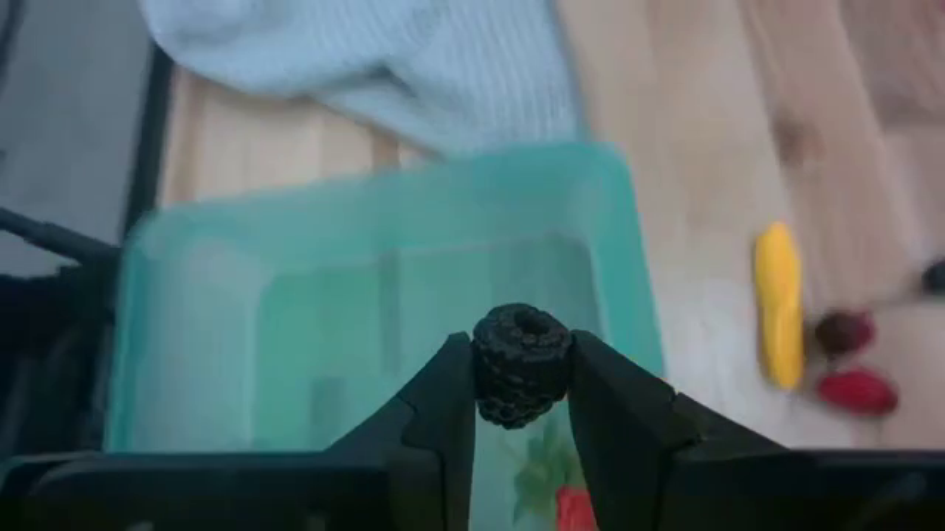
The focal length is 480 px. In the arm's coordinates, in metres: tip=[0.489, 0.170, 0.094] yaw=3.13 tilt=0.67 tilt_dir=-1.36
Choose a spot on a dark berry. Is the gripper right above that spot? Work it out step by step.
Dark berry: at (520, 351)
Going straight down, the gripper lands at: (519, 349)
Gap right in the image ≈ 0.001 m
Gap up in the image ≈ -0.002 m
Image right, in the arm's axes = (cos(yaw), sin(yaw)) = (cos(3.13), sin(3.13)) = (-1.000, 0.012)
Image up, in the arm's axes = (-sin(yaw), cos(yaw)) = (-0.012, -1.000)
Move = gap right × image right + gap up × image up = 0.001 × (-1.000, 0.012) + (-0.002) × (-0.012, -1.000) = (-0.001, 0.002) m
New position = tip + move = (0.489, 0.170) + (-0.001, 0.002) = (0.488, 0.172) m
Length of the move = √((-0.001)² + 0.002²) = 0.002 m
Lined up (within 0.02 m)? 0.002 < 0.02, so yes
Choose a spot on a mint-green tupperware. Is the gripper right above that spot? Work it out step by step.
Mint-green tupperware: at (341, 311)
Going straight down, the gripper lands at: (519, 349)
Gap right in the image ≈ -0.093 m
Gap up in the image ≈ 0.033 m
Image right, in the arm's axes = (cos(yaw), sin(yaw)) = (cos(3.13), sin(3.13)) = (-1.000, 0.012)
Image up, in the arm's axes = (-sin(yaw), cos(yaw)) = (-0.012, -1.000)
Move = gap right × image right + gap up × image up = -0.093 × (-1.000, 0.012) + 0.033 × (-0.012, -1.000) = (0.093, -0.034) m
New position = tip + move = (0.489, 0.170) + (0.093, -0.034) = (0.582, 0.136) m
Length of the move = √(0.093² + (-0.034)²) = 0.099 m
Lined up (within 0.02 m)? 0.099 ≥ 0.02, so no
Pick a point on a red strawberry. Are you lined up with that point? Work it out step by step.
Red strawberry: at (572, 506)
Going straight down, the gripper lands at: (519, 349)
Gap right in the image ≈ 0.011 m
Gap up in the image ≈ -0.045 m
Image right, in the arm's axes = (cos(yaw), sin(yaw)) = (cos(3.13), sin(3.13)) = (-1.000, 0.012)
Image up, in the arm's axes = (-sin(yaw), cos(yaw)) = (-0.012, -1.000)
Move = gap right × image right + gap up × image up = 0.011 × (-1.000, 0.012) + (-0.045) × (-0.012, -1.000) = (-0.010, 0.045) m
New position = tip + move = (0.489, 0.170) + (-0.010, 0.045) = (0.479, 0.215) m
Length of the move = √((-0.010)² + 0.045²) = 0.046 m
Lined up (within 0.02 m)? 0.046 ≥ 0.02, so no
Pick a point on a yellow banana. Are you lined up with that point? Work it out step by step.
Yellow banana: at (778, 301)
Going straight down, the gripper lands at: (519, 349)
Gap right in the image ≈ 0.096 m
Gap up in the image ≈ 0.029 m
Image right, in the arm's axes = (cos(yaw), sin(yaw)) = (cos(3.13), sin(3.13)) = (-1.000, 0.012)
Image up, in the arm's axes = (-sin(yaw), cos(yaw)) = (-0.012, -1.000)
Move = gap right × image right + gap up × image up = 0.096 × (-1.000, 0.012) + 0.029 × (-0.012, -1.000) = (-0.096, -0.028) m
New position = tip + move = (0.489, 0.170) + (-0.096, -0.028) = (0.393, 0.142) m
Length of the move = √((-0.096)² + (-0.028)²) = 0.100 m
Lined up (within 0.02 m)? 0.100 ≥ 0.02, so no
